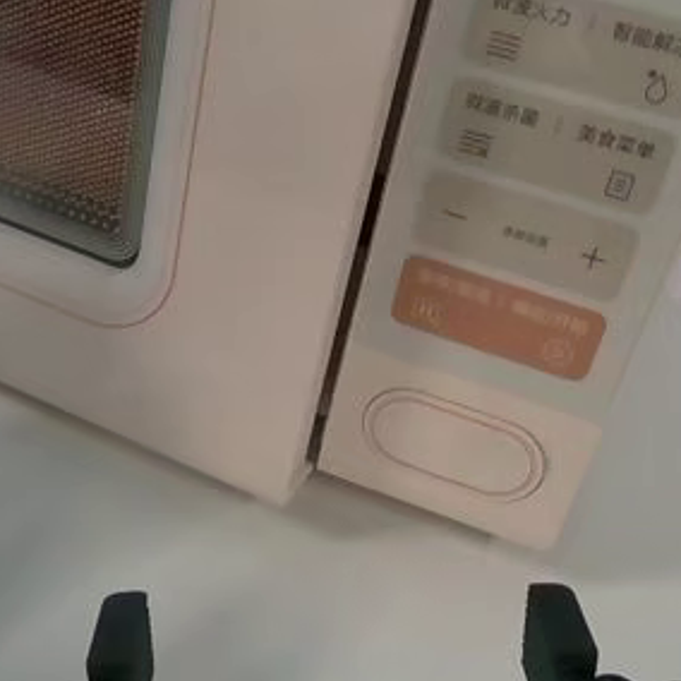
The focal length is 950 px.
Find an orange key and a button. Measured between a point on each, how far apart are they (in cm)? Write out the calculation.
Orange key: at (499, 329), depth ≈ 27.3 cm
Button: at (461, 437), depth ≈ 29.2 cm
Gap in the image plane ≈ 3.5 cm
Depth gap = 29.2 - 27.3 = 1.9 cm
Total distance = sqrt(gap in the image plane^2 + depth gap^2) = sqrt(3.5^2 + 1.9^2) = 4.0 cm
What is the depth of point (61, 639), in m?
0.25
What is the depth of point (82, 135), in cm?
28.9
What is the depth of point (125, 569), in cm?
27.9
